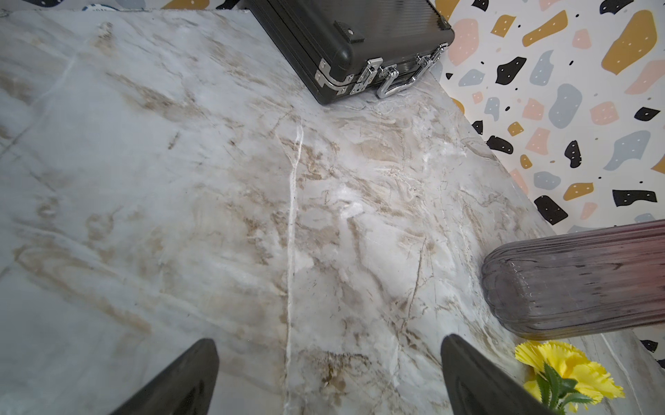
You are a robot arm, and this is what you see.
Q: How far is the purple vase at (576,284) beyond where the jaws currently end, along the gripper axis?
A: It's 101 mm.
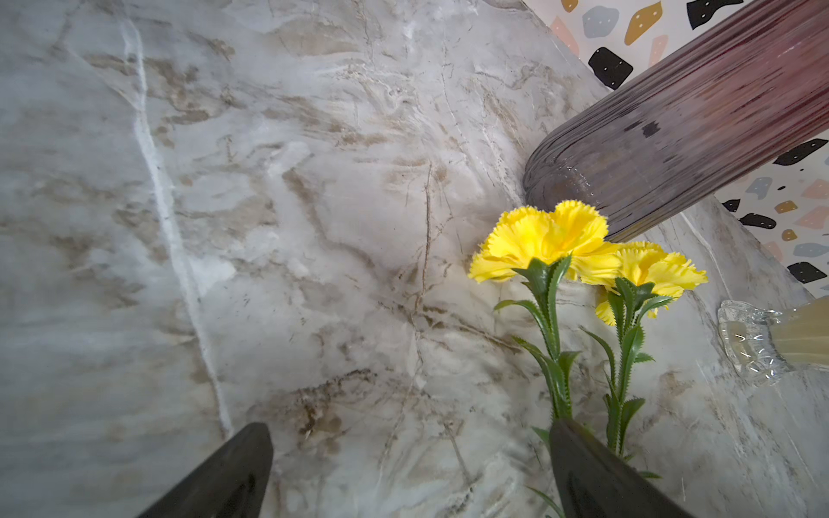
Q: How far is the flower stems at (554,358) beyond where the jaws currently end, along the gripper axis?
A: It's 77 mm.
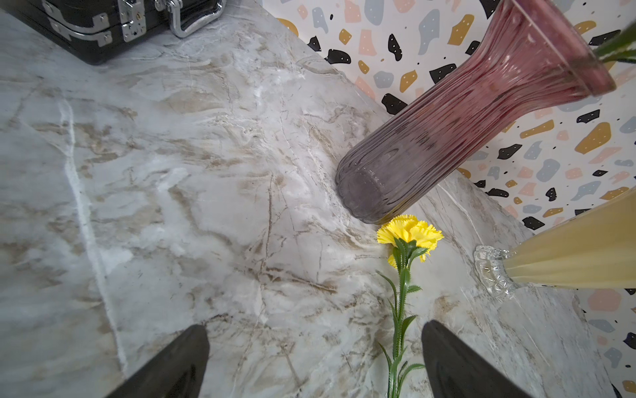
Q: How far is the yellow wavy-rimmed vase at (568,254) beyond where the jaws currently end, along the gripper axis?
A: It's 162 mm.
